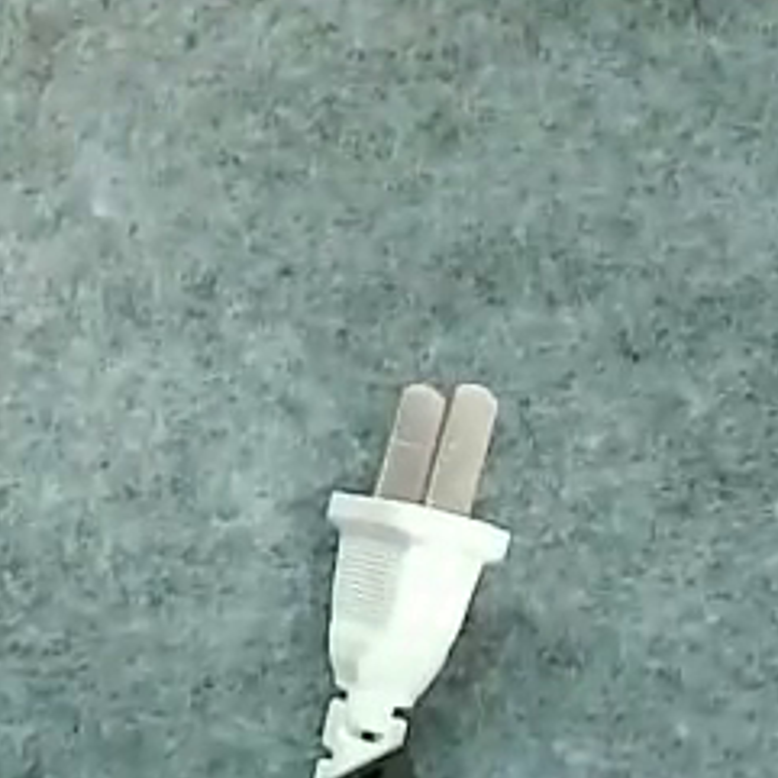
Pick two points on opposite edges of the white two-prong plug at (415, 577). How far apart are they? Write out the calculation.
Real span ~ 4.0 cm
Edge pixels: (408, 710), (427, 385)
Span in pixels = sqrt((427 - 408)**2 + (710 - 385)**2) = 326 px
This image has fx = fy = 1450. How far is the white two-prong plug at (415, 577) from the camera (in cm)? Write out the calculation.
Distance = focal length * real span / span in pixels = 1450 * 4.0 / 326 = 17.8 cm
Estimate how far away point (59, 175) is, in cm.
19.9
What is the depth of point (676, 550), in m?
0.179
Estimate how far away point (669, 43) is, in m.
0.192
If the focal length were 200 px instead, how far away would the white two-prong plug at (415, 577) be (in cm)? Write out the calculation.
Distance = focal length * real span / span in pixels = 200 * 4.0 / 326 = 2.5 cm
